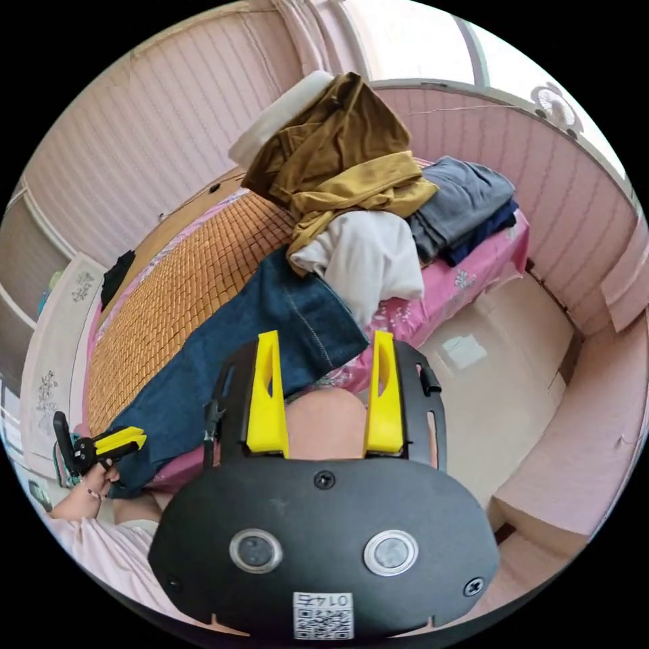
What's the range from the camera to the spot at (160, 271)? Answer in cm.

about 63.1 cm

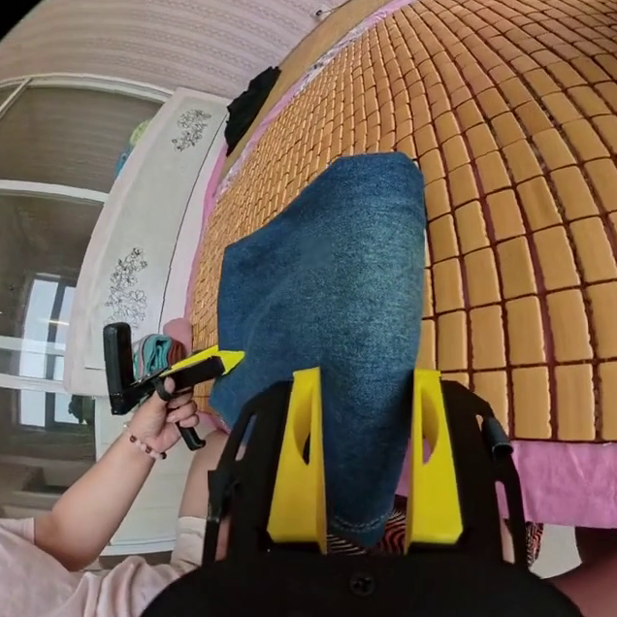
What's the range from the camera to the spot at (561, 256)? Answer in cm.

about 11.1 cm

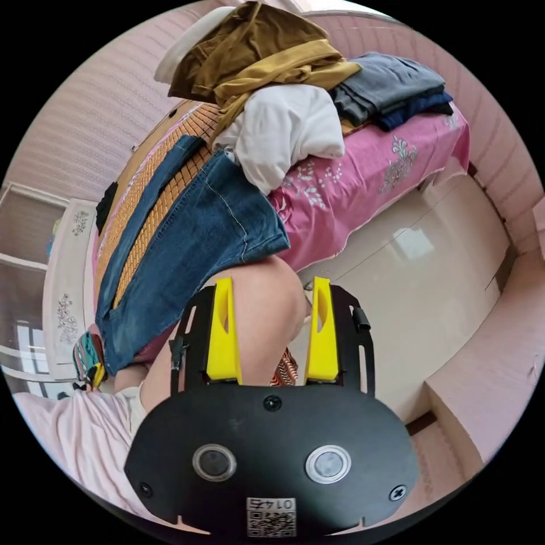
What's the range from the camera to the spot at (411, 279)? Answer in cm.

about 55.4 cm

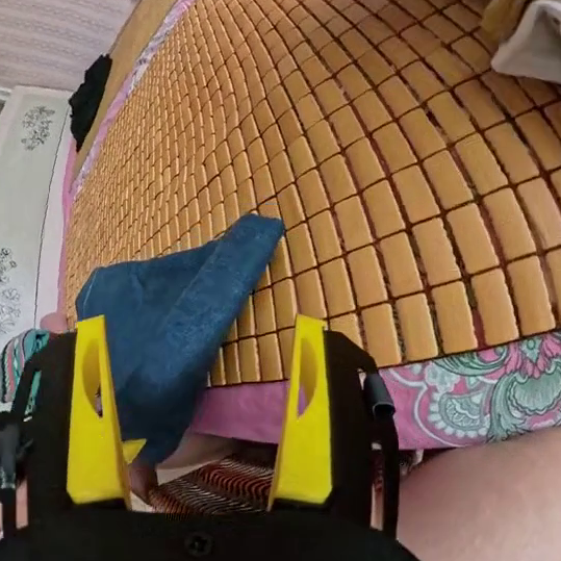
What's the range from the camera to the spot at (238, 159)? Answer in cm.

about 32.1 cm

